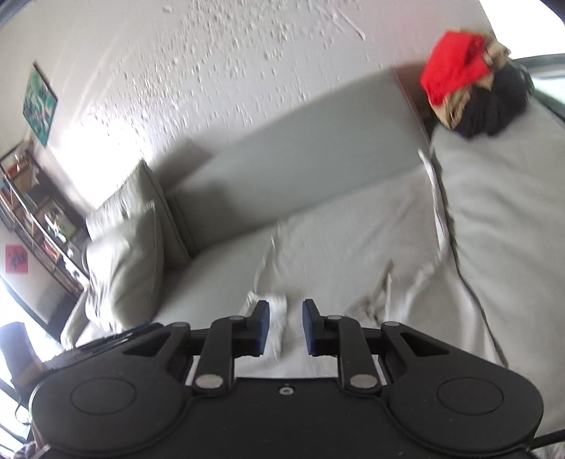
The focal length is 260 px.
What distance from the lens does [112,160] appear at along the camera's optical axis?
99.2 centimetres

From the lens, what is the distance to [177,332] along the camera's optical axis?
0.270ft

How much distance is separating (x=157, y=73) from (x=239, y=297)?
0.80m

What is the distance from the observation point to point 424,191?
0.44m

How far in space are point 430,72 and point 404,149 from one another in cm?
19.2

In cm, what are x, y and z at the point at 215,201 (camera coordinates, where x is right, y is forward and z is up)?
(-21.8, 77.3, 12.9)

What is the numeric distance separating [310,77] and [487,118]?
1.574ft

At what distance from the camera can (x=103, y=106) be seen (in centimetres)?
80.3

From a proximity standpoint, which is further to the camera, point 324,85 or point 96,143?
point 96,143

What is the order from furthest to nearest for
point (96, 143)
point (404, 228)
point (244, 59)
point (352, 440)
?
point (96, 143) > point (244, 59) > point (404, 228) > point (352, 440)

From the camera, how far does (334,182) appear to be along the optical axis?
622 millimetres

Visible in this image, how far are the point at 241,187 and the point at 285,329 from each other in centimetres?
47.5

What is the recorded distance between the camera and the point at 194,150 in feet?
2.85

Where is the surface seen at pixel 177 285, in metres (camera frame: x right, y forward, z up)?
(-0.286, 0.638, -0.107)

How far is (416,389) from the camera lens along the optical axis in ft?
0.17

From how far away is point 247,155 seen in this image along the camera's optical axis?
0.67 m

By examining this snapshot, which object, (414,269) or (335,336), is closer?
(335,336)

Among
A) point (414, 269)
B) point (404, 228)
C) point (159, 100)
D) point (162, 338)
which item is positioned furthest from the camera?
point (159, 100)

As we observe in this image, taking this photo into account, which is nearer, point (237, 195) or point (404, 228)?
point (404, 228)

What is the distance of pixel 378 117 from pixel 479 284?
0.43 metres

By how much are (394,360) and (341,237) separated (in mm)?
400

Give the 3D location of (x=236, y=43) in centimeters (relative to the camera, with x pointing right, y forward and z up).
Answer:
(-14.8, 58.5, 57.6)

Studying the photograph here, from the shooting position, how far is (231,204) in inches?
29.92
